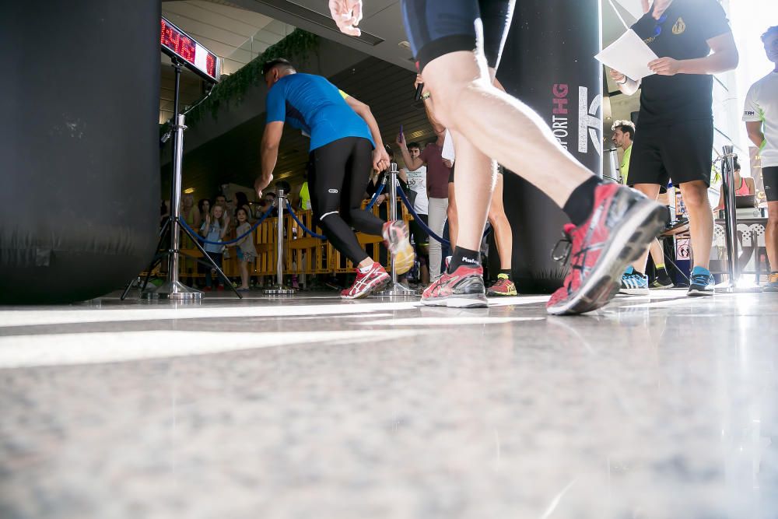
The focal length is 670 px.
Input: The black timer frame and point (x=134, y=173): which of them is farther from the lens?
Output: The black timer frame.
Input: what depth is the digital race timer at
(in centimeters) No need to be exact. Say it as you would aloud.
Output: Four hundred eighty centimetres.
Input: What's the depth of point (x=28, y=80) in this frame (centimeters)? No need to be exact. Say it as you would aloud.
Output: Three hundred ten centimetres.
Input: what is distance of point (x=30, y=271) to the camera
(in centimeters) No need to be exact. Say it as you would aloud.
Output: Three hundred thirteen centimetres.
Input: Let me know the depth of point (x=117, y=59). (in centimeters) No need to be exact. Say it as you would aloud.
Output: Three hundred thirty-six centimetres.
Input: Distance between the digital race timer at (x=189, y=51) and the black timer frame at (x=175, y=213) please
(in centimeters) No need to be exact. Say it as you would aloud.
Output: One hundred sixteen centimetres.
